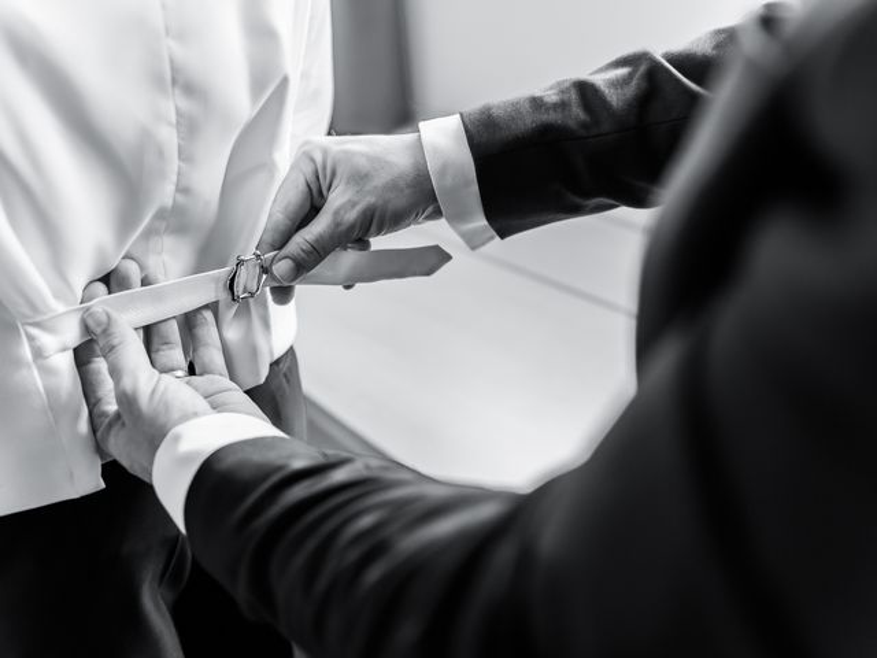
Would a 9.1 mm slot accommodate the metal clasp widthwise? (yes/no)
No

If you measured the metal clasp with a tape, what would you get along its longest side (millimeters)? Tell me briefly.
34 mm or so.

How far is the white shirt cuff located at x=455, y=178 from the metal clasp located at x=248, y=277 (millimeters)? Tell me briefly.
Roughly 181 mm in a straight line.

